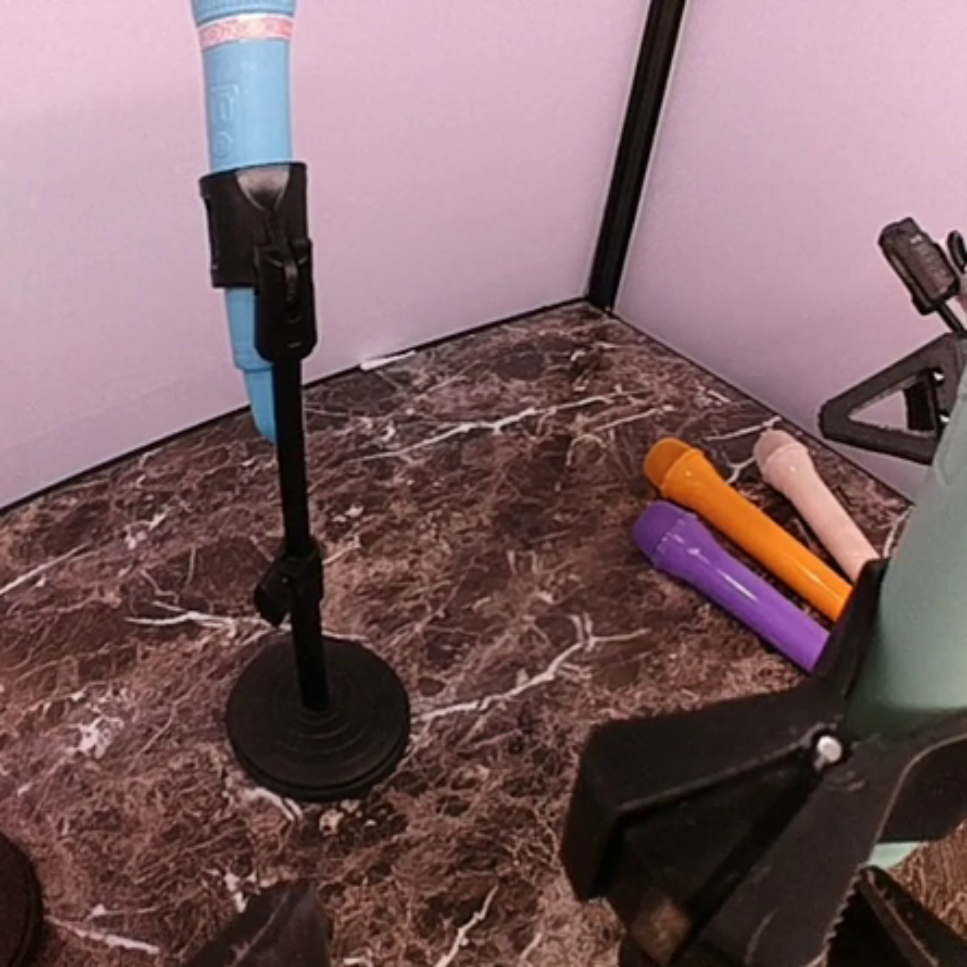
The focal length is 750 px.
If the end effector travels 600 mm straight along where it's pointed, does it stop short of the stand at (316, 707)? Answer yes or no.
no
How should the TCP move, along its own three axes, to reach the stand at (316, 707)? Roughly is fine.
145 mm left / 172 mm down / 262 mm forward
